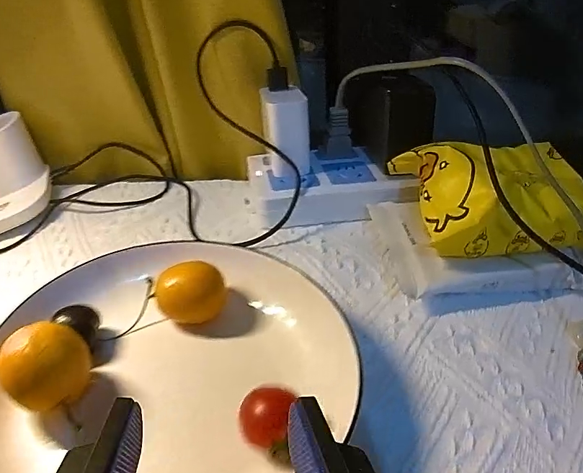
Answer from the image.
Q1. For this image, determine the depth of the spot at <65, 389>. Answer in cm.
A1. 16.1 cm.

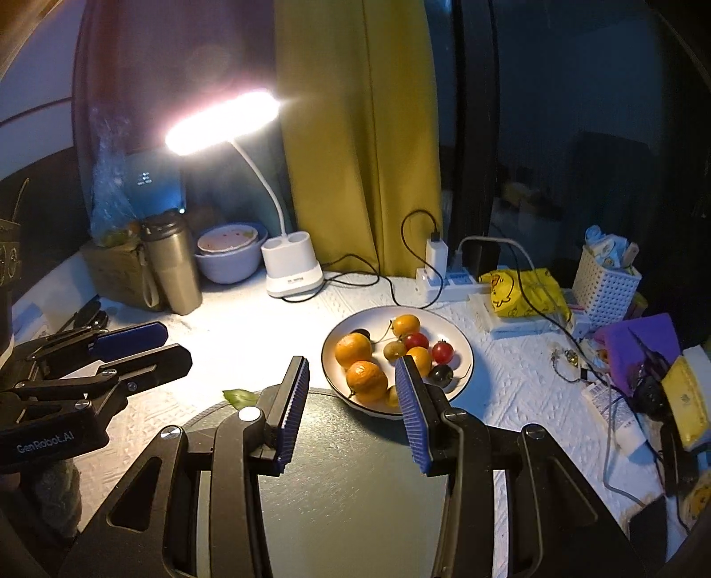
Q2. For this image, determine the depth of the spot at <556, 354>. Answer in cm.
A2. 29.9 cm.

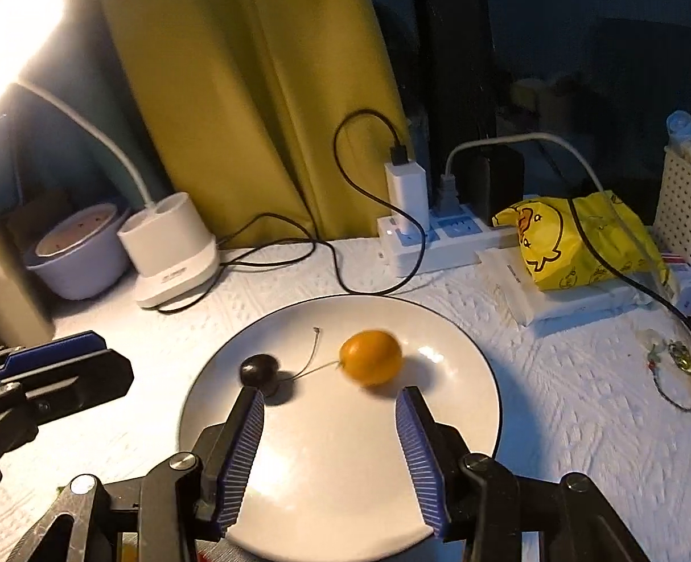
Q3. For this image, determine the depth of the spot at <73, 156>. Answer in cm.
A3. 35.6 cm.

